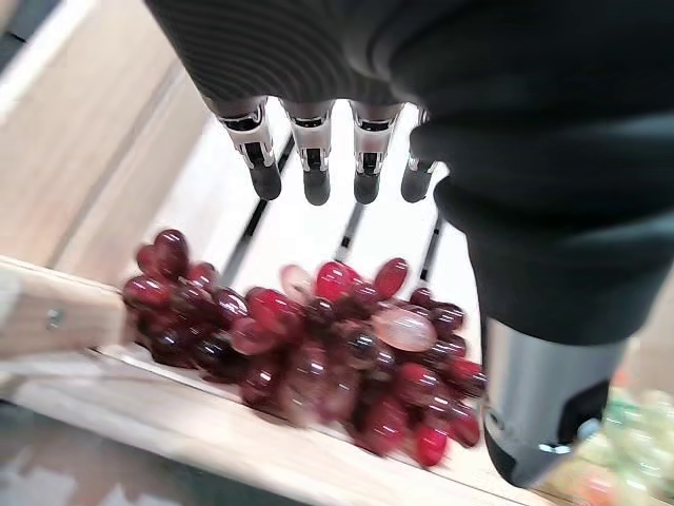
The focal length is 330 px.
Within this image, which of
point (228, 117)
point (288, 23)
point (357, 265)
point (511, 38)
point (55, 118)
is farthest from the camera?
point (357, 265)

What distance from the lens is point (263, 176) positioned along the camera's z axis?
0.157 m

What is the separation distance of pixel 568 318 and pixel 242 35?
0.082 meters

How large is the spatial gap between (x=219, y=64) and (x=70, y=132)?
0.138m

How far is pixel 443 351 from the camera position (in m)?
0.227

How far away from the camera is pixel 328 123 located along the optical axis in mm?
141

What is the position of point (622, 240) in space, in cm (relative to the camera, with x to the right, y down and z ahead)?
(4.0, -0.5, 4.7)

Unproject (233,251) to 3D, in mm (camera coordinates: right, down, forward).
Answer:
(-90, -17, 267)

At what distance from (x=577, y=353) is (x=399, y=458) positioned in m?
0.186

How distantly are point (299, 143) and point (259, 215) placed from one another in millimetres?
135

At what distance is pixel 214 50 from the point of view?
0.071 meters

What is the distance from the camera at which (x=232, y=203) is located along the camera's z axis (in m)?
0.271

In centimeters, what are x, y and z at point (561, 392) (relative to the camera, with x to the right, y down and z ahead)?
(4.4, 2.4, 6.6)

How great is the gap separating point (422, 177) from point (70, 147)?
17.5 centimetres

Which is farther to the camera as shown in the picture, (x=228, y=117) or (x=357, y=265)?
(x=357, y=265)

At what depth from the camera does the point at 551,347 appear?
6.2 centimetres

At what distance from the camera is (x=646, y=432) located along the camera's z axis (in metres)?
0.230

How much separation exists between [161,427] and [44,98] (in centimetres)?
15.9

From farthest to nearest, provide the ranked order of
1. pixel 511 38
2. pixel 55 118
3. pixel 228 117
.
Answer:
1. pixel 55 118
2. pixel 228 117
3. pixel 511 38

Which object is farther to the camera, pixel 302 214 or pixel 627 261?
pixel 302 214

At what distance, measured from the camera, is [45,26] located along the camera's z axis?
14.5cm

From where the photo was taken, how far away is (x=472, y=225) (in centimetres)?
5.8

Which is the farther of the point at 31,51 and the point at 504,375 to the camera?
the point at 31,51
